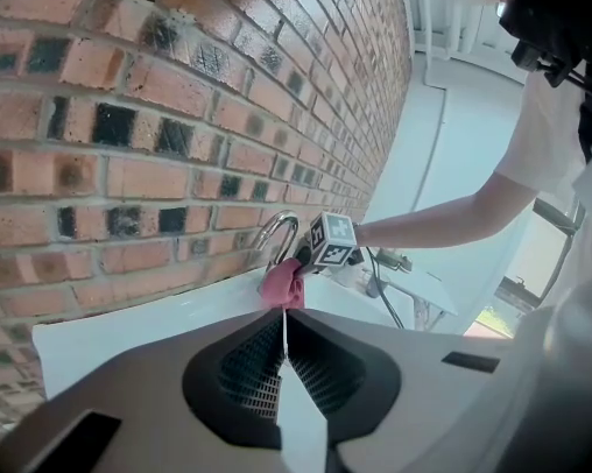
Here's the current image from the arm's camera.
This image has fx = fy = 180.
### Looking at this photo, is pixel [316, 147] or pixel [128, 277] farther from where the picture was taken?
Pixel [316, 147]

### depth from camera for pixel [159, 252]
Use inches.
Approx. 10 inches

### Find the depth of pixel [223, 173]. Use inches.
Approx. 11 inches

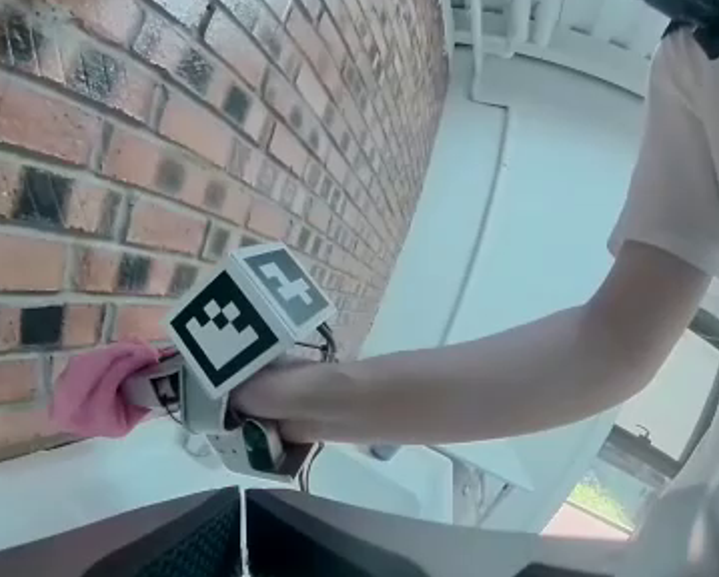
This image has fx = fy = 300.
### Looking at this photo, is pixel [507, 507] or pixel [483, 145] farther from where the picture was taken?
Pixel [483, 145]

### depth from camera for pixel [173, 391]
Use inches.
Approx. 7 inches

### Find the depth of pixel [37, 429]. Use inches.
Approx. 7 inches

